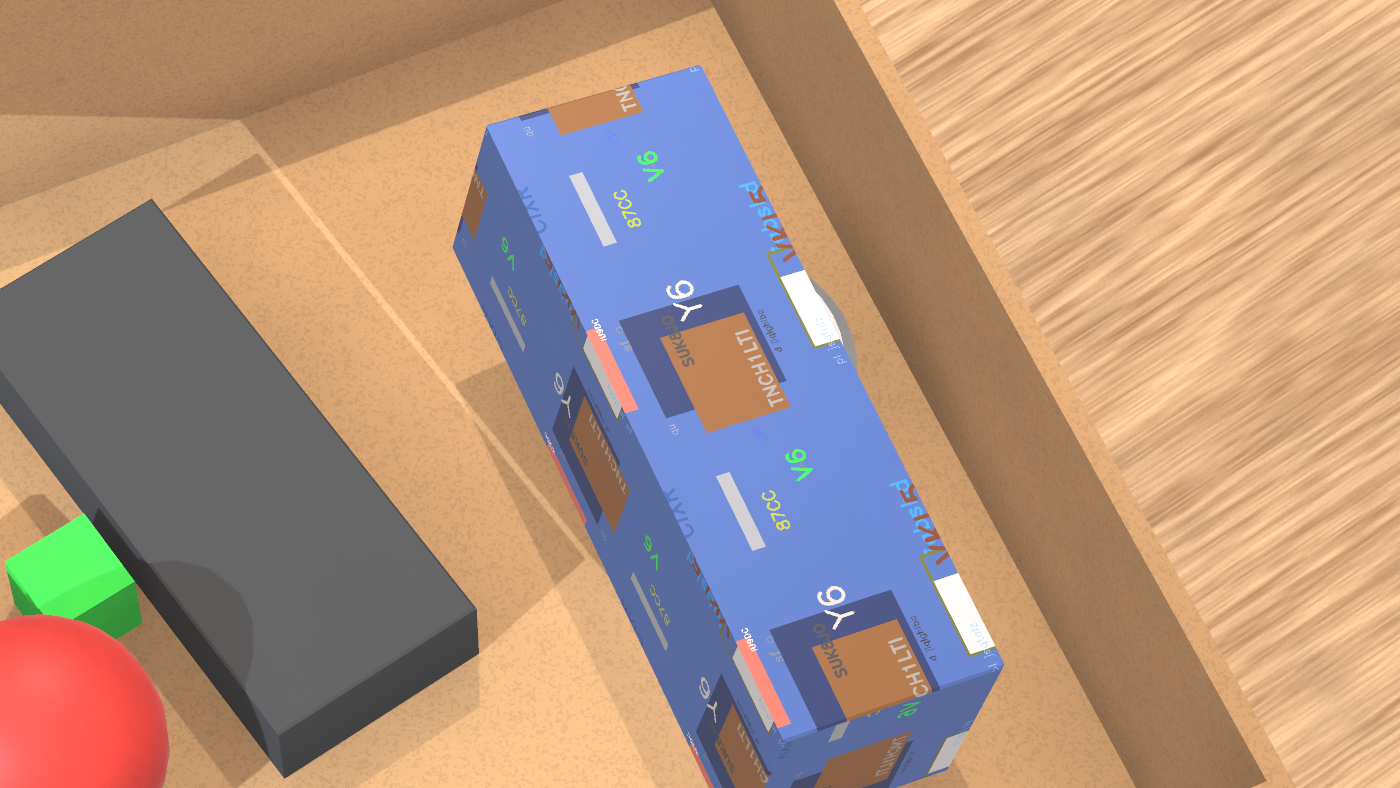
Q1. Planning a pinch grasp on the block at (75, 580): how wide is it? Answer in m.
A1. 0.03

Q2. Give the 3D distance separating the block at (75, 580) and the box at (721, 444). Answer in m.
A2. 0.21

